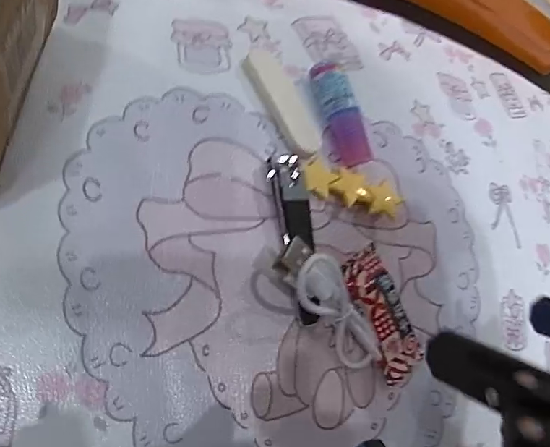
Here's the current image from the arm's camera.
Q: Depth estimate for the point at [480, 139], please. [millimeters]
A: The point at [480, 139] sits about 296 mm away.
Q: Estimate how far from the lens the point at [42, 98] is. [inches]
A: That's 7.0 in.
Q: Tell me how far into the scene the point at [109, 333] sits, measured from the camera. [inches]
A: 6.3 in from the camera.
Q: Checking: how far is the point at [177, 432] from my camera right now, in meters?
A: Maybe 0.160 m.
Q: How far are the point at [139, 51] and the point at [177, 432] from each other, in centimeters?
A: It's about 18.0 cm.
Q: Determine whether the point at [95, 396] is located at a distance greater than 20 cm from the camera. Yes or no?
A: No
